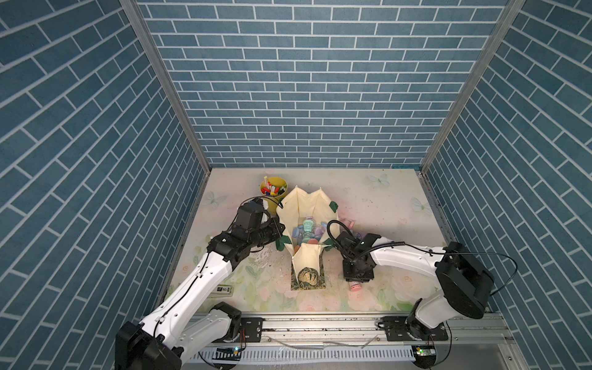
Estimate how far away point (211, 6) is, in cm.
72.5
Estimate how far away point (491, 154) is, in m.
0.823
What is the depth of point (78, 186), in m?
0.560
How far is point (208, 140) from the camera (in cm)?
112.8
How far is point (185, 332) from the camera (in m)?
0.512
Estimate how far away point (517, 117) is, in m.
0.717
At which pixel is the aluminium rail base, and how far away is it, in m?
(439, 341), 0.732 m
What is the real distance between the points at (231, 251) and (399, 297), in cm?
64.3
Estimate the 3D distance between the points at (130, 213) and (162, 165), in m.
0.239
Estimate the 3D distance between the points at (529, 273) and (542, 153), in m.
0.356
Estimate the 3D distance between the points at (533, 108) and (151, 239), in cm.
130.5
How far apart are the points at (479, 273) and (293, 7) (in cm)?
89.0
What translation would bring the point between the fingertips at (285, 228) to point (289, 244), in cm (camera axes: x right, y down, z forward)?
2.0, 4.6, -4.7
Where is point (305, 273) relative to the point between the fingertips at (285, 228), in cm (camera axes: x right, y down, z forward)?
7.1, 17.0, 3.9
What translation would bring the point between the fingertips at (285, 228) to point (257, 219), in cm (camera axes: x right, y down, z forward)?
-5.4, -5.6, -18.4
